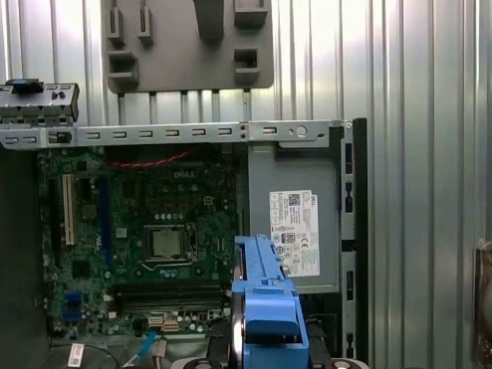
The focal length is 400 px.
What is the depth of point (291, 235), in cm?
35.1
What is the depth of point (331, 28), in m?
0.500
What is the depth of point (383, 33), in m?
0.502
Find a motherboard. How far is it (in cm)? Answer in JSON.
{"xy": [139, 226], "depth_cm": 48.6}
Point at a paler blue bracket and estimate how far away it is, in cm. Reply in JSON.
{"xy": [274, 342], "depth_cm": 13.1}
